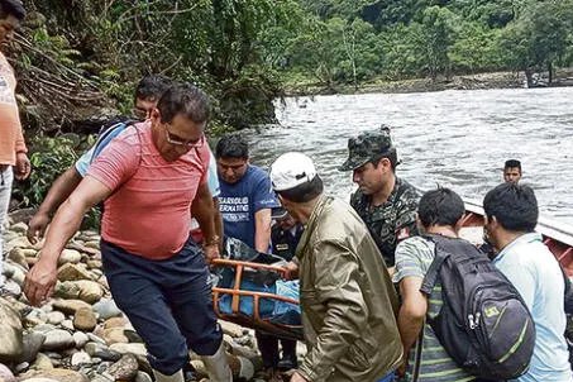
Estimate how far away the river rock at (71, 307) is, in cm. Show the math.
Edge pixels: (52, 305), (91, 308)
Real span: about 23.9 cm
Span in pixels = sqrt((91 - 52)^2 + (308 - 305)^2) = 39 px
Focal length: about 740 px
Depth = focal length * real span / span in pixels = 740 * 23.9 / 39 = 453.5 cm
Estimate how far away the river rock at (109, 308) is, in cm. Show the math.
Edge pixels: (102, 298), (116, 317)
Real span: about 14.8 cm
Span in pixels = sqrt((116 - 102)^2 + (317 - 298)^2) = 24 px
Depth = focal length * real span / span in pixels = 740 * 14.8 / 24 = 456.3 cm
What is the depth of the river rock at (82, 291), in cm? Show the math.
Edge pixels: (56, 285), (103, 295)
Real span: about 31.7 cm
Span in pixels = sqrt((103 - 56)^2 + (295 - 285)^2) = 48 px
Depth = focal length * real span / span in pixels = 740 * 31.7 / 48 = 488.7 cm
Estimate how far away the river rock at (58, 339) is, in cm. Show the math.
Edge pixels: (42, 345), (75, 342)
Real span: about 17.1 cm
Span in pixels = sqrt((75 - 42)^2 + (345 - 342)^2) = 33 px
Depth = focal length * real span / span in pixels = 740 * 17.1 / 33 = 383.5 cm
